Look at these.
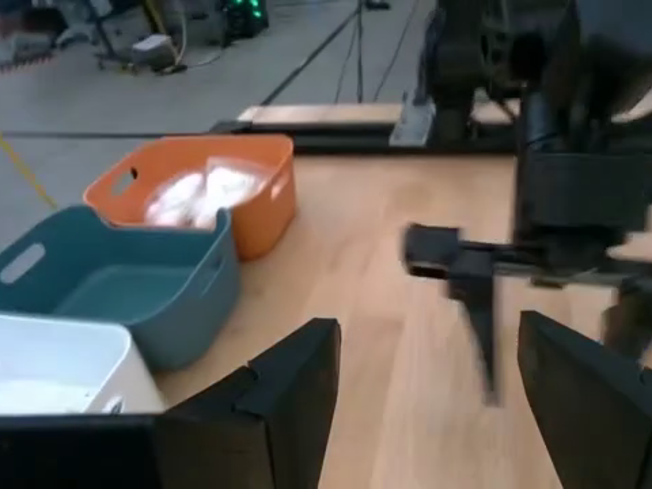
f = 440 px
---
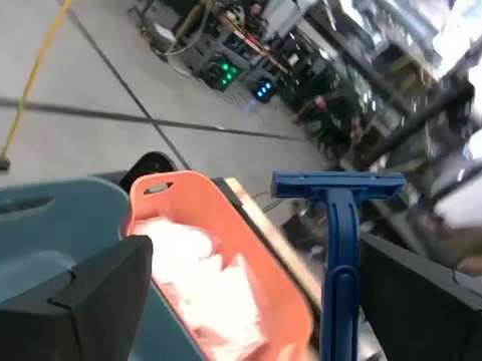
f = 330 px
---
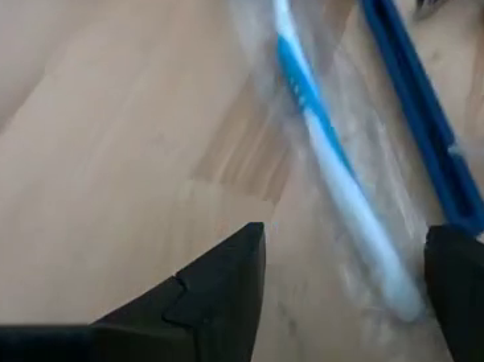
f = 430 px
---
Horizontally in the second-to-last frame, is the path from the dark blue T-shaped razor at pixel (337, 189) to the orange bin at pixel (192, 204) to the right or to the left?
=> left
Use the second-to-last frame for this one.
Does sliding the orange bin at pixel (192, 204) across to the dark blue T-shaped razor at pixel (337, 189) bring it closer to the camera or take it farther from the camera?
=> closer
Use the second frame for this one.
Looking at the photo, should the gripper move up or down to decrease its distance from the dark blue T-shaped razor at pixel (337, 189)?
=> up
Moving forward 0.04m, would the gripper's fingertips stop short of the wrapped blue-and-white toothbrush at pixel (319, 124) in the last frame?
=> no
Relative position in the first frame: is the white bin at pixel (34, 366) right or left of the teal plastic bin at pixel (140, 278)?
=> left
